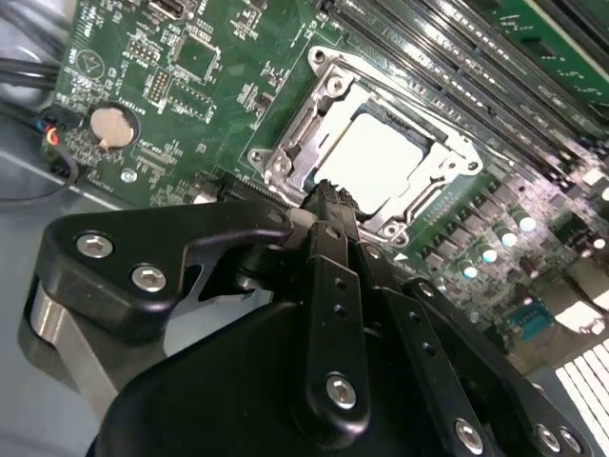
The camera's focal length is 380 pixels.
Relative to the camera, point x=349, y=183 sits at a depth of 18.9 cm.
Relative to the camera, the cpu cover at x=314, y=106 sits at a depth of 17.0 cm.
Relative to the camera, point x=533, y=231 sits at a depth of 21.1 cm.
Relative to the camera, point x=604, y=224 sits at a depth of 20.7 cm.
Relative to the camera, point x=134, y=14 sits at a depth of 15.7 cm.
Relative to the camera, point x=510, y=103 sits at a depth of 16.8 cm.
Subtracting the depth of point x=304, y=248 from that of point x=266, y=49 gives 5.0 cm.
